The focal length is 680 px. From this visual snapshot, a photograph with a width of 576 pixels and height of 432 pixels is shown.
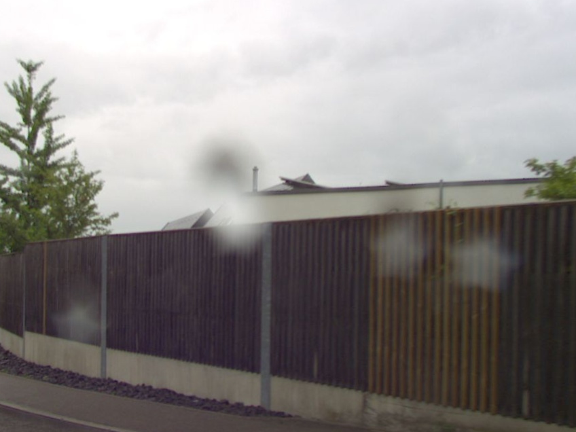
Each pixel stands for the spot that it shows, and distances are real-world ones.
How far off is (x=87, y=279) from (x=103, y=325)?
3.34 feet

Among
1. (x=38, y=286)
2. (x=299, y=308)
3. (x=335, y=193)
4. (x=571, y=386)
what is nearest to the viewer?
(x=571, y=386)

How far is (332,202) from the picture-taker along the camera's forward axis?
18.8 meters

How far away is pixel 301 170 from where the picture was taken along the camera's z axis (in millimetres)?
18906

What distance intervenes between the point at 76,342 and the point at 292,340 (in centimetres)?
555

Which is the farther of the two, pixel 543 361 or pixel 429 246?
pixel 429 246

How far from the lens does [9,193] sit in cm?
2184

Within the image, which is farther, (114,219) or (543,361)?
(114,219)

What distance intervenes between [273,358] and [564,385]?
348cm

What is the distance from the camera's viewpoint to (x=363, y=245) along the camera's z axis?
813 cm

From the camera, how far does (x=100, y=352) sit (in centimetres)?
1157

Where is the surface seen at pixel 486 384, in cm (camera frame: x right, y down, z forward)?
(188, 161, 704)

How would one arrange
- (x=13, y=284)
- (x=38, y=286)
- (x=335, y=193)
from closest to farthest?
1. (x=38, y=286)
2. (x=13, y=284)
3. (x=335, y=193)

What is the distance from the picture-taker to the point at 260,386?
8.99 m

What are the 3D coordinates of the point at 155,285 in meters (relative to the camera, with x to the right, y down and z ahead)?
(-2.11, 1.07, 10.68)

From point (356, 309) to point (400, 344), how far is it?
0.69 m

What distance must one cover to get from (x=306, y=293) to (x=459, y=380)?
2.14 meters

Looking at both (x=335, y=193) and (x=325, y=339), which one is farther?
(x=335, y=193)

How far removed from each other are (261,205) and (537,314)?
508 inches

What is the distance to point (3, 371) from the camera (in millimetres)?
13560

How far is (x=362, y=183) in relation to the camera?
731 inches

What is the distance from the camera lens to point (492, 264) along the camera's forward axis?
7.20m

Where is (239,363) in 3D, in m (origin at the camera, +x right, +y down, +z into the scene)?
(-0.67, 1.97, 9.28)
